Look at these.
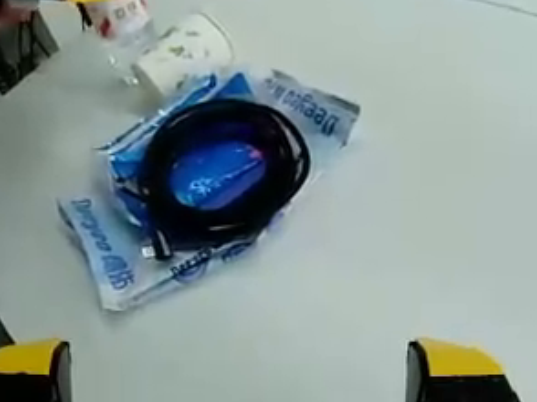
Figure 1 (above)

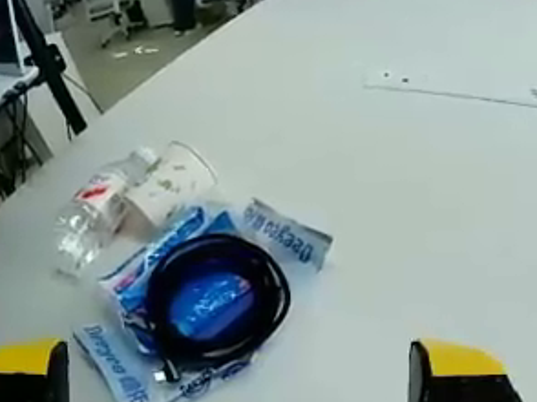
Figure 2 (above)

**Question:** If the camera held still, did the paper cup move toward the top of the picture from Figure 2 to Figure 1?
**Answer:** yes

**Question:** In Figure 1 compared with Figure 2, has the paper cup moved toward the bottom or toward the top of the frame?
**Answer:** toward the top

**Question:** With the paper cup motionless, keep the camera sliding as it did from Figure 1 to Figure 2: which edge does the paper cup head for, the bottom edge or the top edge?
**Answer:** the bottom edge

